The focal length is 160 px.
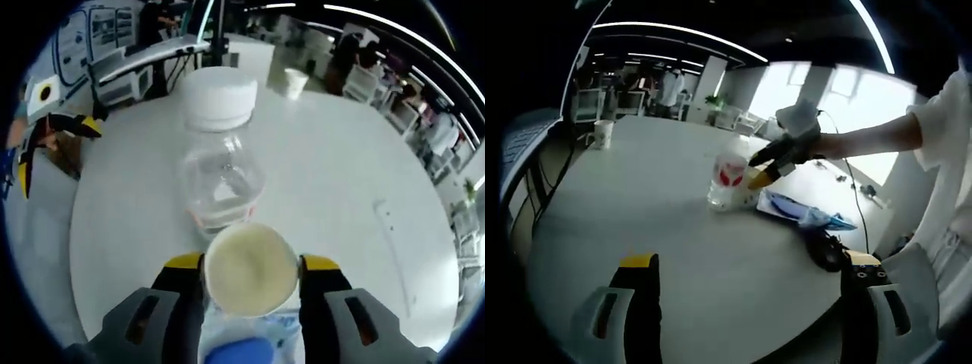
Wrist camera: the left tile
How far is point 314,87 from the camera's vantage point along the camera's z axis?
236.3cm

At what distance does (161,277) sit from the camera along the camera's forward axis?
7.0cm

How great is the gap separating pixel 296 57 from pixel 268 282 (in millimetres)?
4459

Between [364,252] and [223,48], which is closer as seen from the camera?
[364,252]

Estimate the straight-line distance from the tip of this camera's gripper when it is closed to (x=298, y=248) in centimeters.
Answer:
8.9

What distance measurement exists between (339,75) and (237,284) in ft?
10.79

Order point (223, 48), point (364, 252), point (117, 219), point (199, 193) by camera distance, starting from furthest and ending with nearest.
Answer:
point (223, 48)
point (364, 252)
point (117, 219)
point (199, 193)

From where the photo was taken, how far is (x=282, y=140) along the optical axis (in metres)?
0.31

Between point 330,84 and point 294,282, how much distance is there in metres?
3.37

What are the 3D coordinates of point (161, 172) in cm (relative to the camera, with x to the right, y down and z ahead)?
(-14.2, -2.0, 22.9)

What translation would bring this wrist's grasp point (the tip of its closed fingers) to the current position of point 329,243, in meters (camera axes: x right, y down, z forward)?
(0.104, 0.029, 0.074)

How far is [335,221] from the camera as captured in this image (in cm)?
22.1

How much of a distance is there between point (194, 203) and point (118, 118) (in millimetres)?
435

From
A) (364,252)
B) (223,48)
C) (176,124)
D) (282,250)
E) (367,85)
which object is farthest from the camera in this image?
(367,85)

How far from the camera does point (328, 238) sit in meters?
0.20

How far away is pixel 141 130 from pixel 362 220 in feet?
1.56

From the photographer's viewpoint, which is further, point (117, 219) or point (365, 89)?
point (365, 89)

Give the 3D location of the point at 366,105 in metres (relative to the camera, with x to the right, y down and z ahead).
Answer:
(0.610, -0.414, 0.599)

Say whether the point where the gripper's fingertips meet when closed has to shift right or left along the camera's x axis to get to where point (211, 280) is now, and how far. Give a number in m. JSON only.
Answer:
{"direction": "left", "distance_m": 0.036}

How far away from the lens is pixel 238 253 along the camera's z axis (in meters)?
0.10

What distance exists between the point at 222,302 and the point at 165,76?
186.5 centimetres

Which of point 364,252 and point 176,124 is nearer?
point 364,252

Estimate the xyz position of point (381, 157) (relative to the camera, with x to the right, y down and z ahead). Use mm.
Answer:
(386, -81, 349)

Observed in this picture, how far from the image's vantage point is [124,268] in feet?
0.46

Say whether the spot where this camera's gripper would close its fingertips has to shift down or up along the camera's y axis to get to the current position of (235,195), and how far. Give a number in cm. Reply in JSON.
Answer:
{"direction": "up", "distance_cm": 5.0}

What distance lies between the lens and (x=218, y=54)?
0.38 metres

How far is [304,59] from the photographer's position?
9.447 ft
